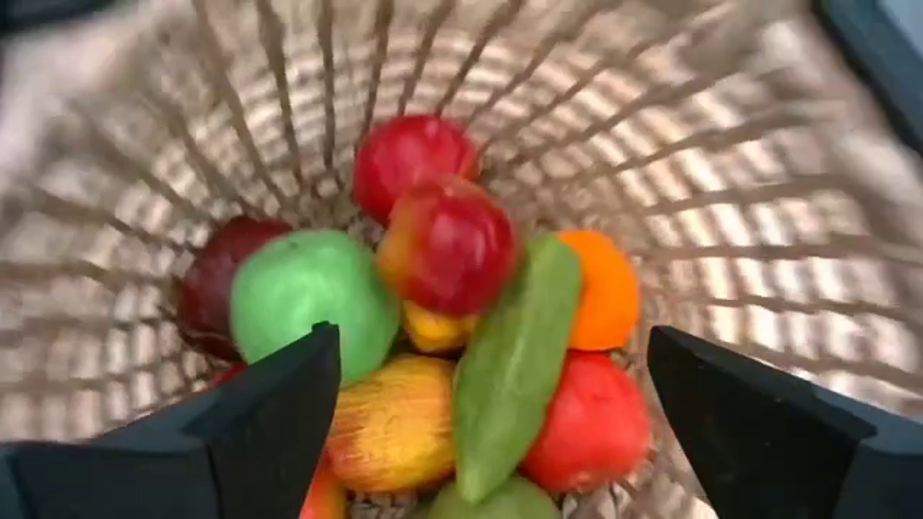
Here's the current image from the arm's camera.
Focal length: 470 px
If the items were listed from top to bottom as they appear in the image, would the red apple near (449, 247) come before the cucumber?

Yes.

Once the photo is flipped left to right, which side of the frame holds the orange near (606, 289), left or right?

Left.

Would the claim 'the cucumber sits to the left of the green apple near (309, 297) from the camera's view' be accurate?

No.

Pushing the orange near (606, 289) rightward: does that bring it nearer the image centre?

No.

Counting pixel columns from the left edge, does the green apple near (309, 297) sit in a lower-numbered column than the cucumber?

Yes.

